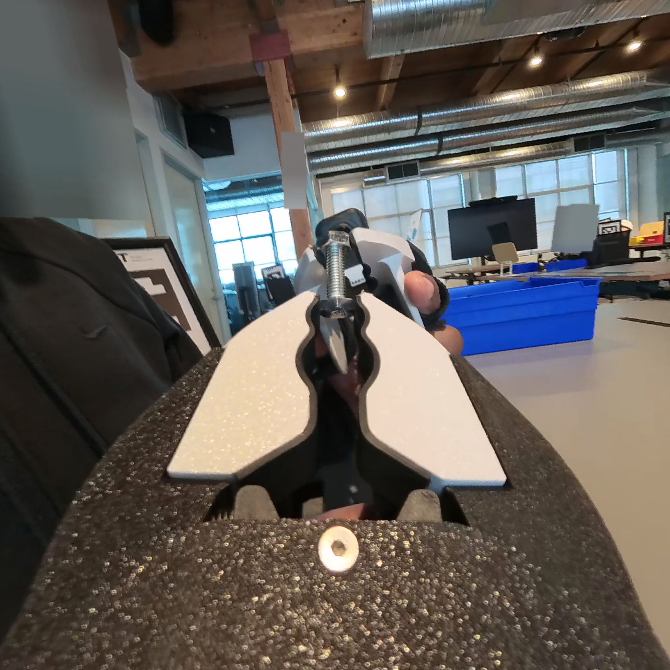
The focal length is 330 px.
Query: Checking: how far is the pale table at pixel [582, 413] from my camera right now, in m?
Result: 0.332 m
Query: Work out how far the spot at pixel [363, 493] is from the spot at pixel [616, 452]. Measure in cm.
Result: 20.4 cm
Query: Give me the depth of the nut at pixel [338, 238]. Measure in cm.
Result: 13.0 cm
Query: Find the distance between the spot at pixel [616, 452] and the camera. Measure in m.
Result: 0.266 m
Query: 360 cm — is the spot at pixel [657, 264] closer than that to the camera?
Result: Yes
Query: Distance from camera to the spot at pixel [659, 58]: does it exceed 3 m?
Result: Yes
